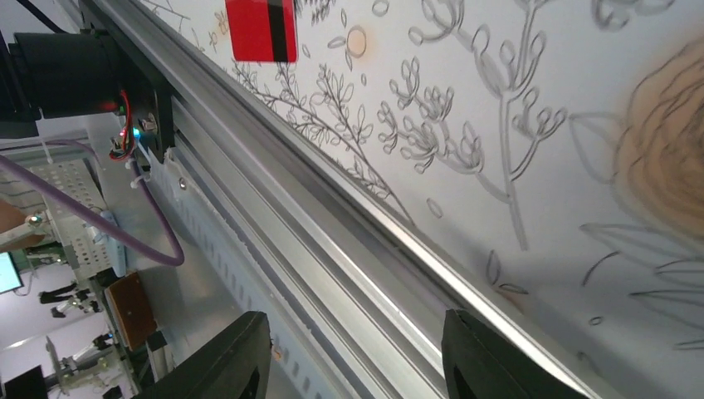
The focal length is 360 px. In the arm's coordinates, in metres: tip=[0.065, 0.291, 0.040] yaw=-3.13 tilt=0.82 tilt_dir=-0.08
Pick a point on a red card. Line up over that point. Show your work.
Red card: pixel (262, 18)
Spot straight below the gripper: (440, 277)
Offset right in the image ≈ -0.091 m
Offset up in the image ≈ 0.084 m
Image right, in the arm's axes = (cos(yaw), sin(yaw)) = (cos(-3.13), sin(-3.13)) = (-1.000, -0.012)
Image up, in the arm's axes = (-sin(yaw), cos(yaw)) = (0.012, -1.000)
Move = offset right × image right + offset up × image up = -0.091 × (-1.000, -0.012) + 0.084 × (0.012, -1.000) = (0.092, -0.083) m
Target = tip + move = (0.065, 0.291) + (0.092, -0.083) = (0.157, 0.208) m
Length of the move = √(0.092² + (-0.083)²) = 0.124 m
Lined up before the move (within 0.02 m)? 0.124 ≥ 0.02, so no
